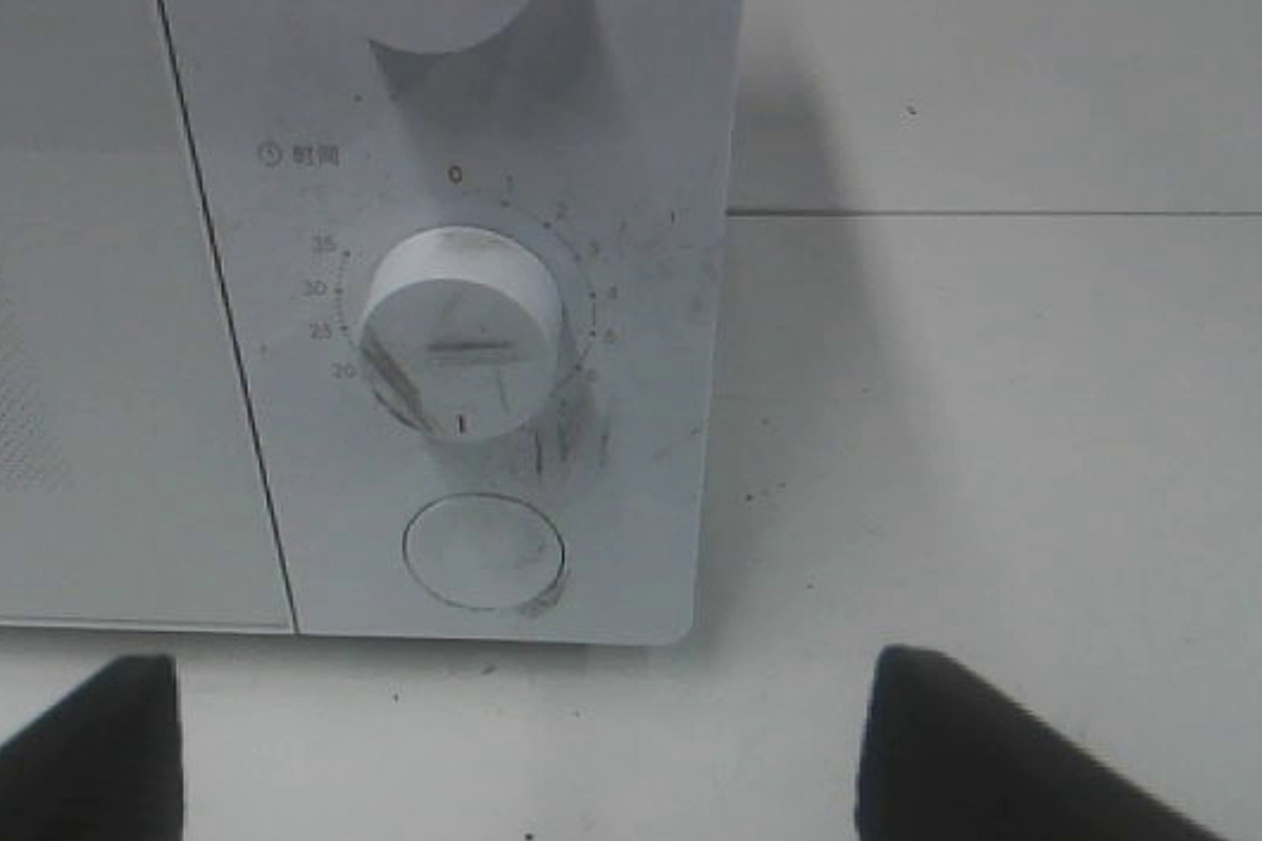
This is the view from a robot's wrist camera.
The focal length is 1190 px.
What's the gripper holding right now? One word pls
Nothing
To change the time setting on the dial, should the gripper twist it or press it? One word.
Twist
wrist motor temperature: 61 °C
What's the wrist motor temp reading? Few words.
It reads 61 °C
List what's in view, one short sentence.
A white microwave-like appliance with a timer dial, part of another knob and a round button, on a pale surface, plus two dark gripper fingers.
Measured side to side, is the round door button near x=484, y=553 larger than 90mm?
No.
